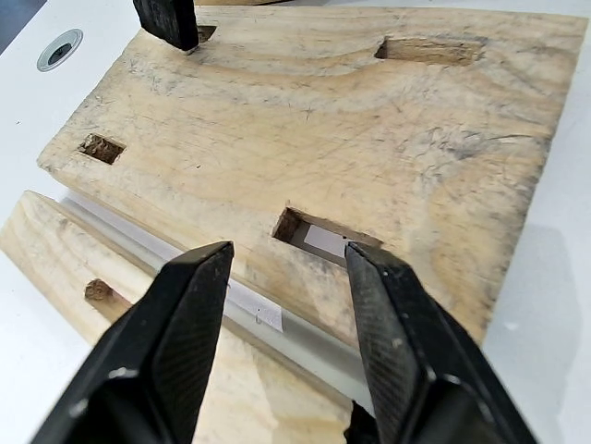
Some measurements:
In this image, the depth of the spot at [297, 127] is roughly 13.0 centimetres.
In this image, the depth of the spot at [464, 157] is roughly 11.0 centimetres.
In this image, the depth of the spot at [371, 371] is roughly 7.3 centimetres.
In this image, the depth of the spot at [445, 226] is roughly 9.7 centimetres.
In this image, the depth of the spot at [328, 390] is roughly 10.2 centimetres.
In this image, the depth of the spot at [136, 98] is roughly 18.0 centimetres.
